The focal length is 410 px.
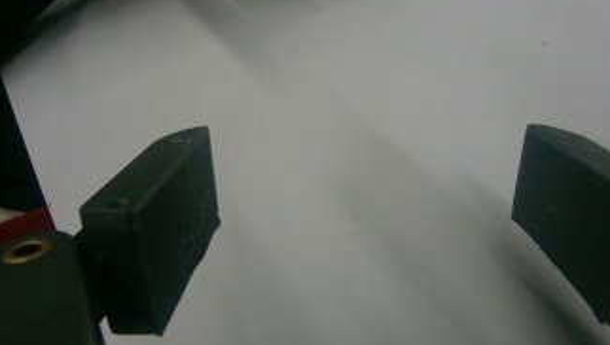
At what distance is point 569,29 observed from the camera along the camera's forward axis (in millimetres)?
131

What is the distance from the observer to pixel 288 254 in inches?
5.57

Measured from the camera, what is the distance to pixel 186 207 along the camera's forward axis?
87 mm

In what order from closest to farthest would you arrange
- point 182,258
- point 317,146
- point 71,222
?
1. point 182,258
2. point 317,146
3. point 71,222

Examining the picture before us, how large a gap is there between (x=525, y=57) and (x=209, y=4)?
164 millimetres

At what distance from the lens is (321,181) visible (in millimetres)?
148

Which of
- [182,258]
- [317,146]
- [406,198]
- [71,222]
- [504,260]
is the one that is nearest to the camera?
[182,258]

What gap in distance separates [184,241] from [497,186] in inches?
3.54

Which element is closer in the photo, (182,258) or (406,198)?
(182,258)

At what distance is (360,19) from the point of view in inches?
6.81

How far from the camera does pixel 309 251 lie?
5.47 inches

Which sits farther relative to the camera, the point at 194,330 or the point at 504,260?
the point at 194,330

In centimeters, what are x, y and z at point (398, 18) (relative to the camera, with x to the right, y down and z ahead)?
(3.9, -6.3, 16.4)

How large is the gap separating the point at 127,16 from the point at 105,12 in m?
0.026

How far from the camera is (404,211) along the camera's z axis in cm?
13.0

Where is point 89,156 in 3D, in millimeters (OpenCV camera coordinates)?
(-105, -8, 211)

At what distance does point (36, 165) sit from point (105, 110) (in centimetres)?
4.8

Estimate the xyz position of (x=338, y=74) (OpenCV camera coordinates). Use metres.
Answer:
(0.014, -0.040, 0.166)

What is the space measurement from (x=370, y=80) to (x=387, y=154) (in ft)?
0.111

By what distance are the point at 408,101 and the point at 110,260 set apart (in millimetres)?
110

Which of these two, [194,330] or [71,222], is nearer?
[194,330]

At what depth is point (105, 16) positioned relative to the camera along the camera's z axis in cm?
26.6

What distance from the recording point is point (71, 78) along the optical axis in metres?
0.251
